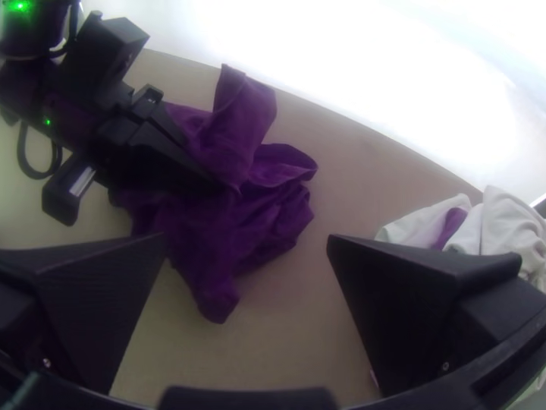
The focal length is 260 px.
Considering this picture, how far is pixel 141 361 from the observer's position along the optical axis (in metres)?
0.258

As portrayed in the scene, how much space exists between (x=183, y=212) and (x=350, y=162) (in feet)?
0.870

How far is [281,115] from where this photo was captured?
0.416 m

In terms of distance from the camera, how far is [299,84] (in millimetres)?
665

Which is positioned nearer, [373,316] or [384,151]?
[373,316]

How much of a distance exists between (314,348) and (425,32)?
22.97 inches

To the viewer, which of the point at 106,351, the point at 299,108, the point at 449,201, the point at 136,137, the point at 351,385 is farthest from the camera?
the point at 299,108

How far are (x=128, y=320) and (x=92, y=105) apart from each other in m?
0.139

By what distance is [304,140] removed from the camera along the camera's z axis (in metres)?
0.397

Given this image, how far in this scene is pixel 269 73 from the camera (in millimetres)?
682

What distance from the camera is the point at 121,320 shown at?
6.9 centimetres

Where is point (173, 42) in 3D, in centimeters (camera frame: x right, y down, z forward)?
(-33.9, -55.8, 72.4)

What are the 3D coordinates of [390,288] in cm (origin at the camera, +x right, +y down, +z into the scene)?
(3.4, 2.5, 6.8)

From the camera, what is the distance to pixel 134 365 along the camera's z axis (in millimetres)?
254

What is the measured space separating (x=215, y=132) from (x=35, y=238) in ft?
1.273

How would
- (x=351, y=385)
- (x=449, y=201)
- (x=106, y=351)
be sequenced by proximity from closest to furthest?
(x=106, y=351)
(x=351, y=385)
(x=449, y=201)

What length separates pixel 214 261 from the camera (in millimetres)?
243

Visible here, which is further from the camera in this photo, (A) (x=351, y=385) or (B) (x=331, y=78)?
(B) (x=331, y=78)

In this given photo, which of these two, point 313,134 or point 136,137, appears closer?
point 136,137

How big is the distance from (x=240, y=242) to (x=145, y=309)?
0.532 ft

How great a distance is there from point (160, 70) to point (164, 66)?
17mm

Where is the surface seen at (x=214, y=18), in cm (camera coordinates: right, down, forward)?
(-16.0, -53.0, 59.3)

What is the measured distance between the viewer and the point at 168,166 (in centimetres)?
17.4
